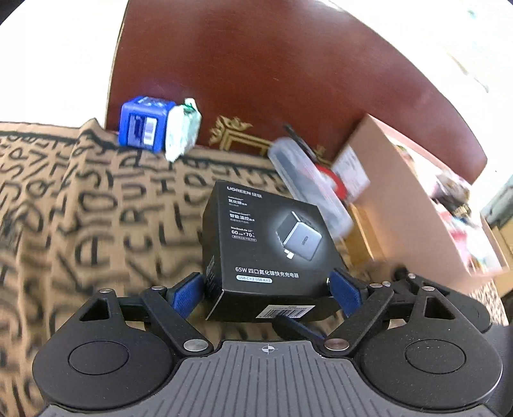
Where, right or left, would the blue box @ [143, 117] be in a top-bottom flipped copy of the picture?
Answer:
Left
If the cardboard container @ [412, 235] were pushed directly away from the centre of the photo, which way would it move in the image, right or left?
Answer:
Right
